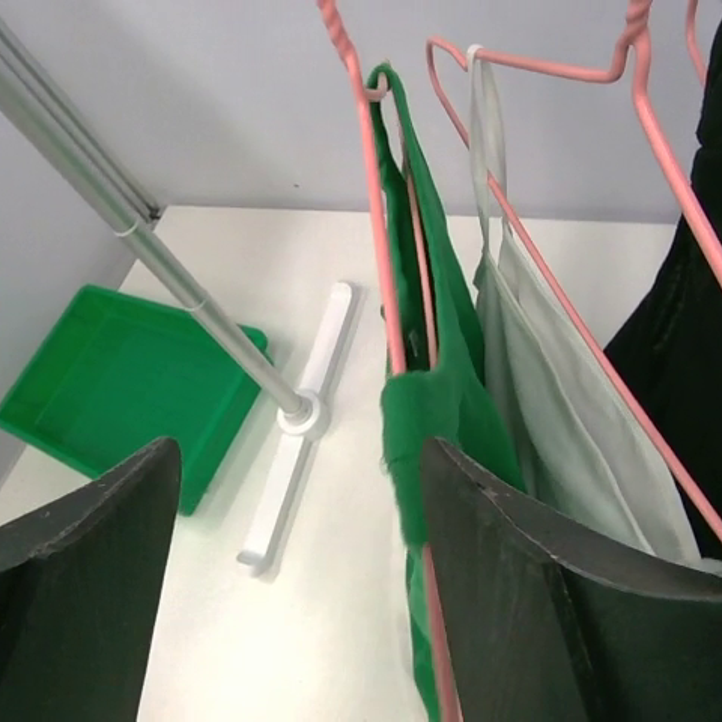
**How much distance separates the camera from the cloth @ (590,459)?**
approx. 29.7cm

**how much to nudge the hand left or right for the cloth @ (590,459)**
14.4cm right

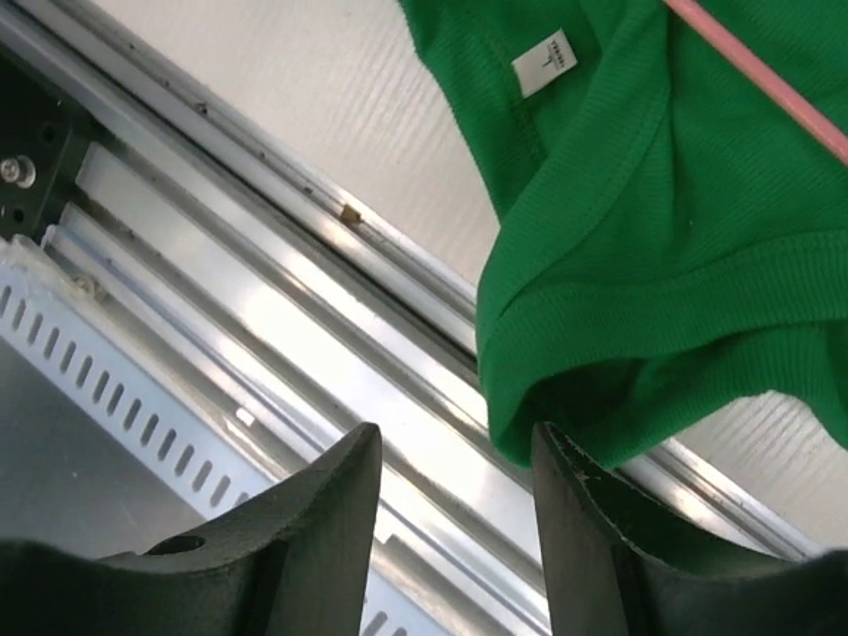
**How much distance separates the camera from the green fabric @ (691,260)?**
approx. 16.0cm

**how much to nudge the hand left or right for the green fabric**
6.5cm right

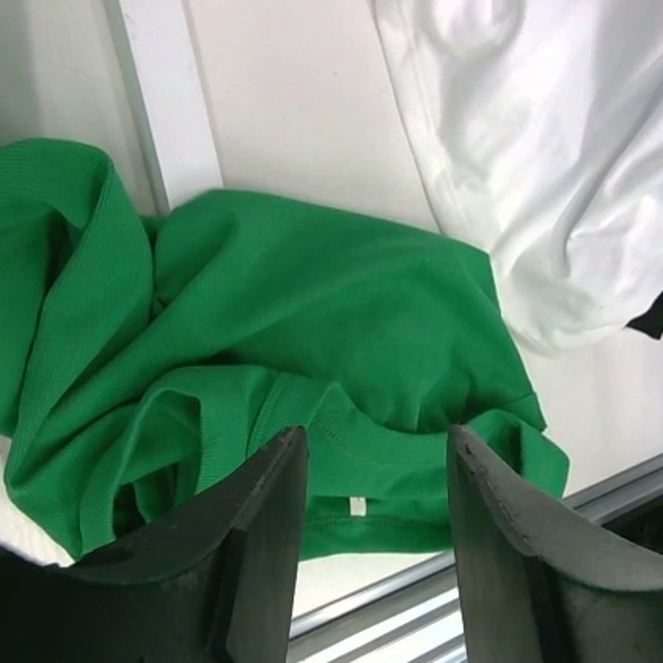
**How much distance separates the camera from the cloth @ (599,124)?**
approx. 37.3cm

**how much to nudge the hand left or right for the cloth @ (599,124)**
13.6cm right

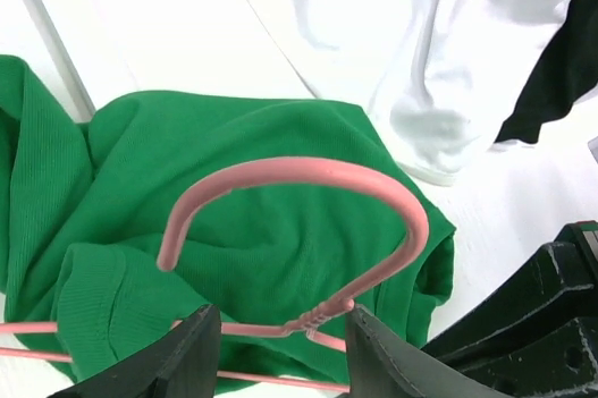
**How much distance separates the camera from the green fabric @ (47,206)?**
approx. 25.1cm

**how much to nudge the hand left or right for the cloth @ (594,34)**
24.0cm right

